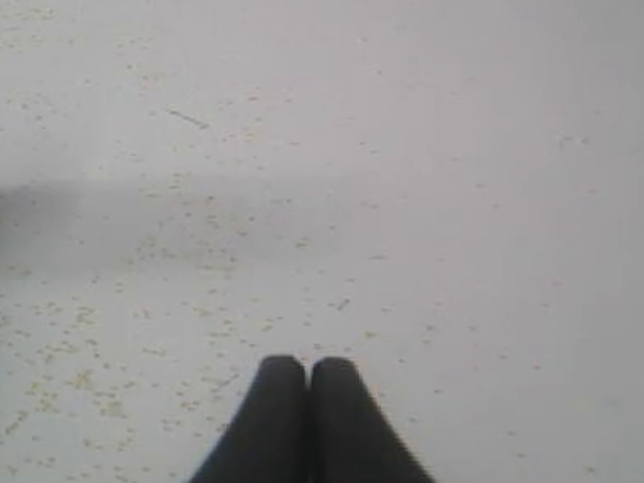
closer to viewer pixel (478, 319) vs pixel (639, 175):
pixel (478, 319)
camera depth of pixel (140, 207) (cm):
43.5
farther item, pixel (540, 482) vs pixel (383, 183):
pixel (383, 183)
depth at pixel (510, 312) (cm):
37.0
